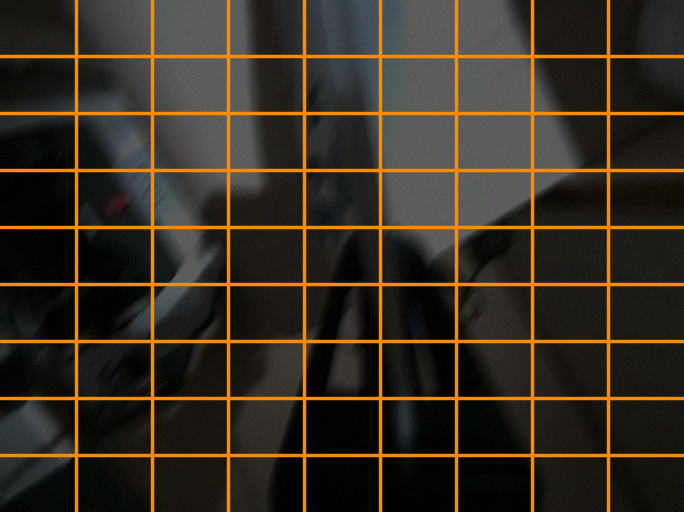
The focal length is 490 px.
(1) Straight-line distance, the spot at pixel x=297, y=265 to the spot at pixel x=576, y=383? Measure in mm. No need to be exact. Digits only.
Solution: 1067
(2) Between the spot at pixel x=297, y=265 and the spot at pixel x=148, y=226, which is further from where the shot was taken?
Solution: spot at pixel x=148, y=226
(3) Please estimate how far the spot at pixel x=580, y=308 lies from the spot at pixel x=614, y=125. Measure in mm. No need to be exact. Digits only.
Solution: 692
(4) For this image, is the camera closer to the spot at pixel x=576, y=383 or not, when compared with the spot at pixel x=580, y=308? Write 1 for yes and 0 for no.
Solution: 0
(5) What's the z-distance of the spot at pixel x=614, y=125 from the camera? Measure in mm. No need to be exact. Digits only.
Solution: 291
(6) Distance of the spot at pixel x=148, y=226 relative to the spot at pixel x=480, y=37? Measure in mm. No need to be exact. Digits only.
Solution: 598
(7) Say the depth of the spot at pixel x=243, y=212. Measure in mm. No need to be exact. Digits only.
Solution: 258
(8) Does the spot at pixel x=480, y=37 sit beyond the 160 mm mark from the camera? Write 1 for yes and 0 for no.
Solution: 1
